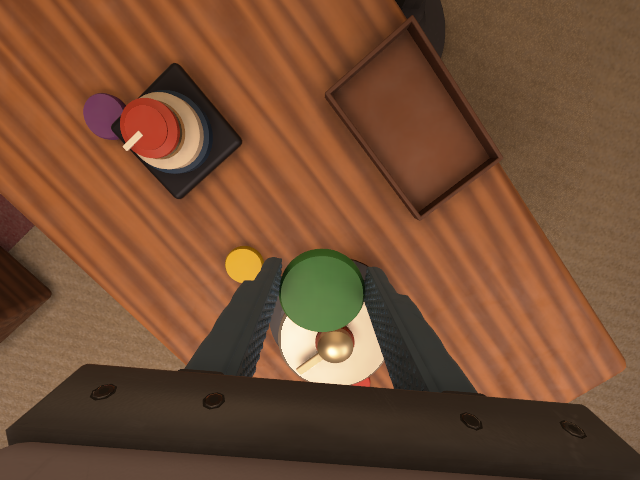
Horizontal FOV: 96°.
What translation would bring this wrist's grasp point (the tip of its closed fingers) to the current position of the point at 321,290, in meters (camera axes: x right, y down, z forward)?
(-0.001, 0.007, -0.010)

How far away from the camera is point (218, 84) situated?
1.307ft

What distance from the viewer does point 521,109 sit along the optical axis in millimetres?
1091

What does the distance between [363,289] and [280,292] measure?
5.7cm

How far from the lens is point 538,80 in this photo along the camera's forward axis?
42.00 inches

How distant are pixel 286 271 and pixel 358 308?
0.056 meters

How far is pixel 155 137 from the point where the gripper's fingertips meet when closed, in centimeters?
27.2

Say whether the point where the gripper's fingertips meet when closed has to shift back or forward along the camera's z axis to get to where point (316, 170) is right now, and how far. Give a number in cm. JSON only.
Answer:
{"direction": "forward", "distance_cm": 22.0}

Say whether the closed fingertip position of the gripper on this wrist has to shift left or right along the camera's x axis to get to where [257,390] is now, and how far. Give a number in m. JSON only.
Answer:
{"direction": "left", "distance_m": 0.017}

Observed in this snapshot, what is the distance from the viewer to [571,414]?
7.2cm

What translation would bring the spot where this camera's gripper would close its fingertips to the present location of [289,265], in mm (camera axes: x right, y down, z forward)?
(-23, -10, -11)

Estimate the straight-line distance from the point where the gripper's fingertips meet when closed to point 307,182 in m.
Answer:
0.252

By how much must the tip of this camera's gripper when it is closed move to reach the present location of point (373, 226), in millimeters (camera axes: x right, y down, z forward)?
(80, -48, 241)

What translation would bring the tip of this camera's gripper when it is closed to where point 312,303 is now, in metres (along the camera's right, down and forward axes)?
(-0.007, 0.016, -0.008)

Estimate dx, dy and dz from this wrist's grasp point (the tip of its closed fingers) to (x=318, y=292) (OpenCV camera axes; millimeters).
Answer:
(-3, 8, -10)

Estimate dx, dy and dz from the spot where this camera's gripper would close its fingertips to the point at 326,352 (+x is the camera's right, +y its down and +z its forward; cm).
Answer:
(0.7, 12.5, 18.6)

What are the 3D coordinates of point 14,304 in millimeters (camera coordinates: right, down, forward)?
(-1166, 246, 1109)

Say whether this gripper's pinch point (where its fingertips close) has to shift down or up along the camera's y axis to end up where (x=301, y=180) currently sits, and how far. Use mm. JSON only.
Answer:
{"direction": "up", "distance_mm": 115}

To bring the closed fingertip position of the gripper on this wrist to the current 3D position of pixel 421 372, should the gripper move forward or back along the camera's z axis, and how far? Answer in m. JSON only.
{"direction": "back", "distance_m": 0.108}

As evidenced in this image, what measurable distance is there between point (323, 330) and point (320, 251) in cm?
5.7
